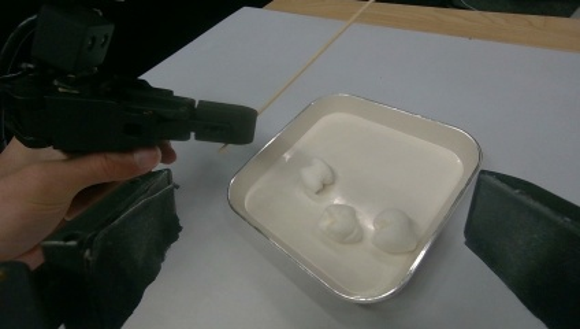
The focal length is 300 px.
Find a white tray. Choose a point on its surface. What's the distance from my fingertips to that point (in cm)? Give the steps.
Where the fingertips would meet: at (313, 181), depth ≈ 11.2 cm
White tray: at (447, 147), depth ≈ 22.7 cm
Ahead = object depth - fingertip depth = 22.7 - 11.2 = 11.5 cm
Right of the fingertips ≈ 11.3 cm
Down from the fingertips ≈ -1.9 cm
Total distance = √(ahead² + right² + down²) = √(11.5² + 11.3² + (-1.9)²) = 16.2 cm
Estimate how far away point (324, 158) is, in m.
0.258
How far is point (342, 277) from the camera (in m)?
0.189
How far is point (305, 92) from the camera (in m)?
0.329
